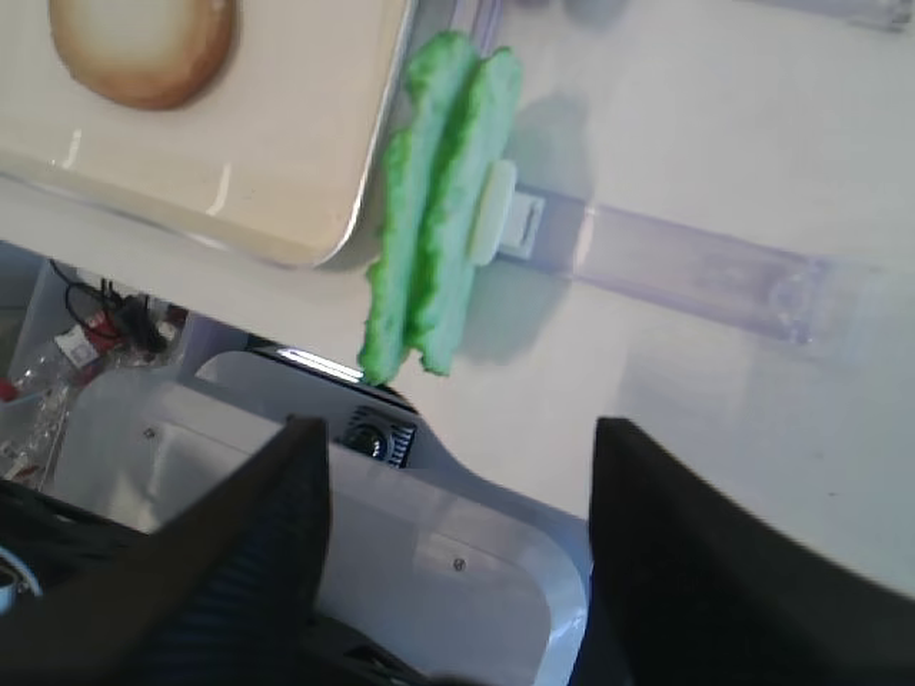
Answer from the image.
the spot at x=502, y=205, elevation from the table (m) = 0.059
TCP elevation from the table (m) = 0.183
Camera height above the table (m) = 0.297
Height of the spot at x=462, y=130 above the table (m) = 0.100
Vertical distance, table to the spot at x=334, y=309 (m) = 0.000
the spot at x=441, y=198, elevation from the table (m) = 0.106
